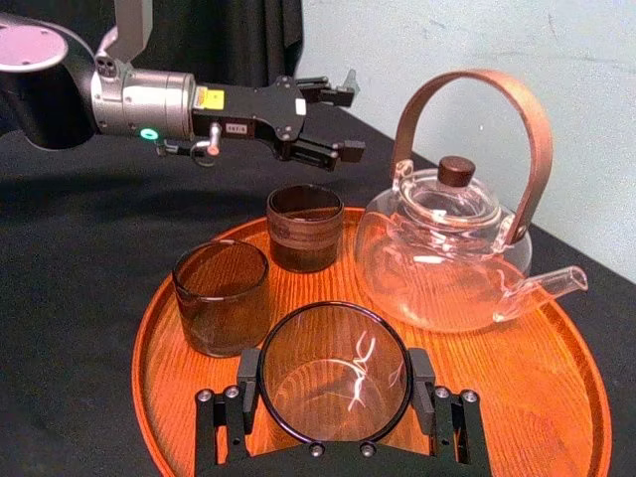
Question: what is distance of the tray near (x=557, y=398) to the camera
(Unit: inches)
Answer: 10.5 inches

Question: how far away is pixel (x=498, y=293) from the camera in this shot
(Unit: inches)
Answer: 11.1 inches

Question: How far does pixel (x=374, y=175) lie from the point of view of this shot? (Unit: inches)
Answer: 22.1 inches

